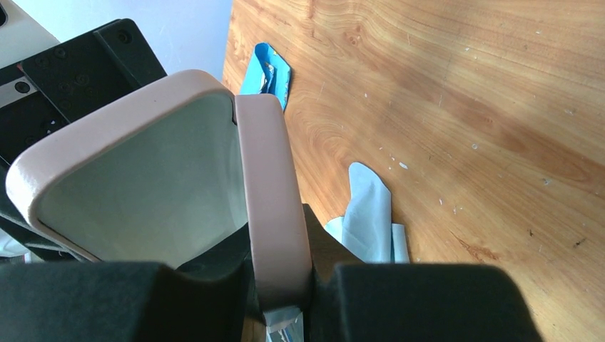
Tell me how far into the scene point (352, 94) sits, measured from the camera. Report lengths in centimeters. 26.8 cm.
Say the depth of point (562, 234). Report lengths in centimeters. 13.8 cm.
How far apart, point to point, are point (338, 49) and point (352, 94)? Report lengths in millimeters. 50 mm.
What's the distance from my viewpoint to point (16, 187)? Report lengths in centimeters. 7.5 cm.
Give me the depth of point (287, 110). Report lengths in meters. 0.383 m.
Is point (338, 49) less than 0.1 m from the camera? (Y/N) N.
